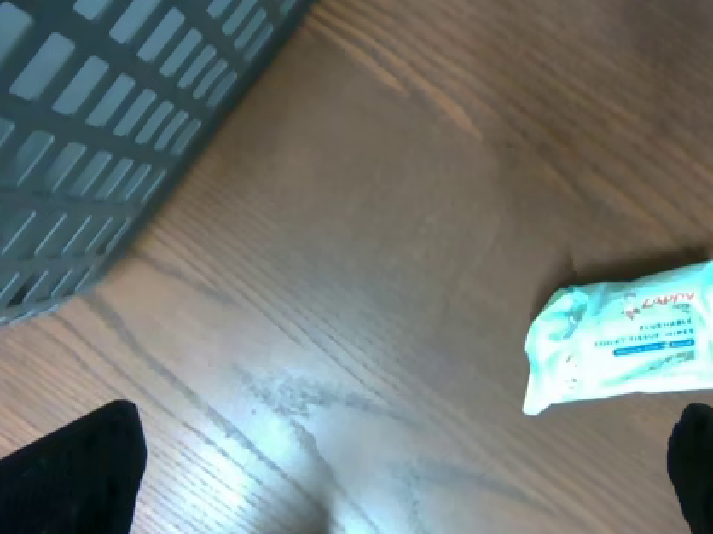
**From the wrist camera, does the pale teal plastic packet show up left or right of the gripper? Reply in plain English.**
That's right.

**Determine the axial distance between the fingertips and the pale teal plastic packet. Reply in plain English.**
About 20.6 centimeters along the axis.

